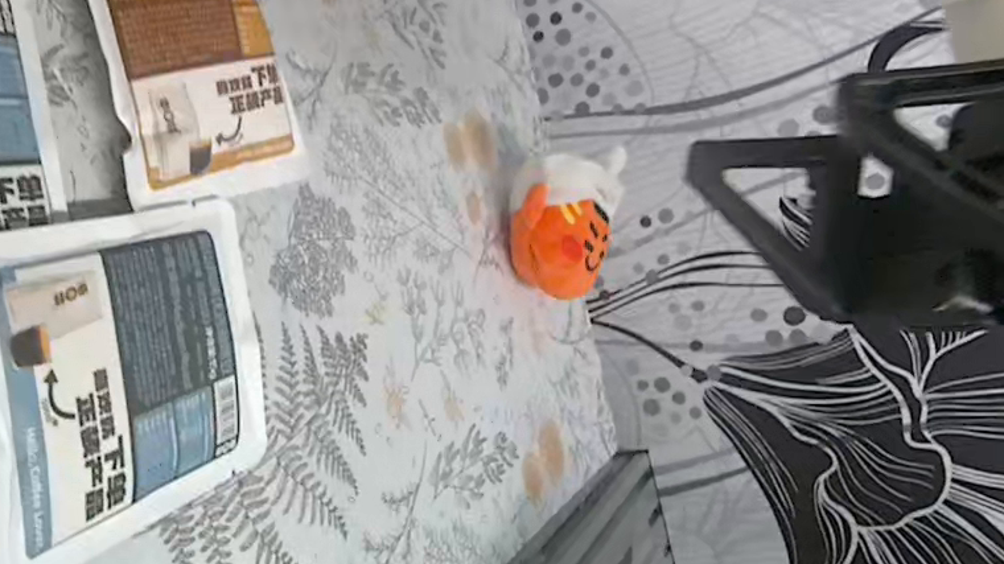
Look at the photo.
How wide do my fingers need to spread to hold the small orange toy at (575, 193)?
Around 6.6 cm, I'd say.
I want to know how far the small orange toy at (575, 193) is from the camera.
I'd estimate 59.4 cm.
